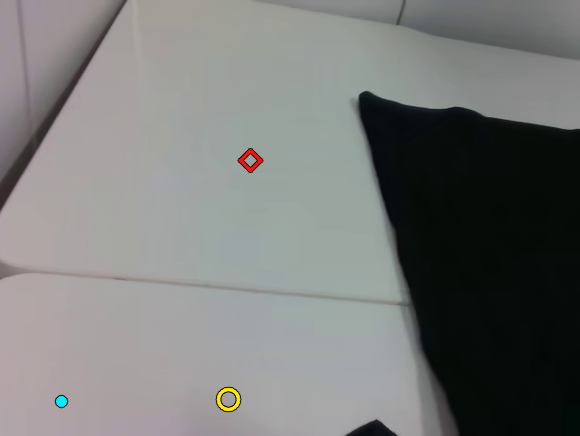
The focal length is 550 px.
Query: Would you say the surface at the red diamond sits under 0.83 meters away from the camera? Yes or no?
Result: yes
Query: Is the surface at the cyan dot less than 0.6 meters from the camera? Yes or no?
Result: yes
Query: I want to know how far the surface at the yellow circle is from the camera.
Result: 0.269 meters
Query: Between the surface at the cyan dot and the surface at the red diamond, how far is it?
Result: 0.244 meters
